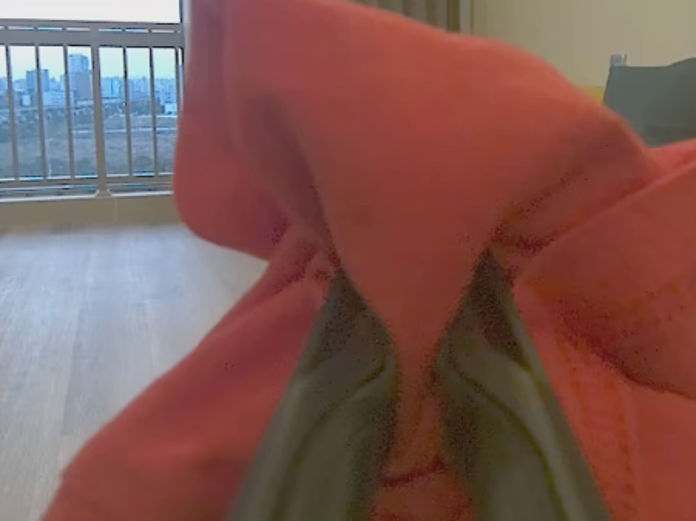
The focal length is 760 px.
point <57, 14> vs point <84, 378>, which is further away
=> point <57, 14>
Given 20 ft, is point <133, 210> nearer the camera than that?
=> yes
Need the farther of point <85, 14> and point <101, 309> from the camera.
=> point <85, 14>
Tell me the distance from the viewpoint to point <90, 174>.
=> 12.5 ft
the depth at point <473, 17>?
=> 12.9 ft
